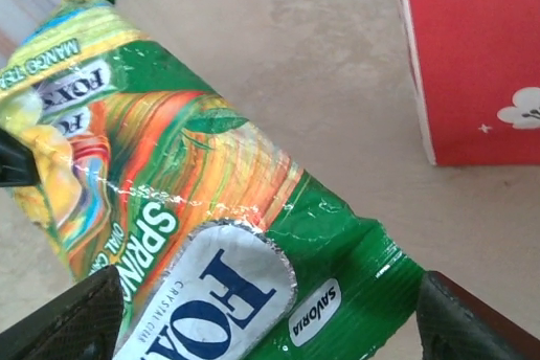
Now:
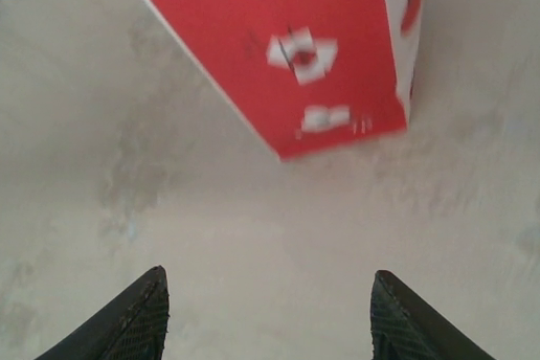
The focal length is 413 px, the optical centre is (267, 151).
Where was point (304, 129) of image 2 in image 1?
[500, 117]
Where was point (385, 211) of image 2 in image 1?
out of view
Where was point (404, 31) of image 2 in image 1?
out of view
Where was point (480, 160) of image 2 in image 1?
out of view
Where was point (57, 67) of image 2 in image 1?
[186, 24]
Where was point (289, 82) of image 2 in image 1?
[527, 24]
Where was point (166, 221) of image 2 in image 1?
hidden
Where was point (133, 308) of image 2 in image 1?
on the gripper
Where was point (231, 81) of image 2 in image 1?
[445, 4]
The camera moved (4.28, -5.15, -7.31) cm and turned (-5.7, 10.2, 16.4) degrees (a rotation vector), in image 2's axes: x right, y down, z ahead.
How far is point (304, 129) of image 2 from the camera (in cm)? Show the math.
Same point in image 1: (500, 117)
Lens distortion: small
With the camera's turn undone = (500, 117) rotated by (5.7, -10.2, -16.4) degrees = (392, 29)
Disparity in y = 29 − 129 = -100 px
Pixels from centre = 29 − 151 = -122 px
Depth = (focal length × move down − pixels from centre × move ahead) ÷ disparity = (413 × (-5.15) − (-122) × (-7.31)) ÷ (-100) = (-2126.95 − 891.82) ÷ (-100) = -3018.77 ÷ (-100) = 30.2 cm
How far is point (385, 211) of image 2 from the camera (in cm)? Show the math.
Same point in image 1: out of view, so can't triangulate
Estimated depth ≈ 30.5 cm
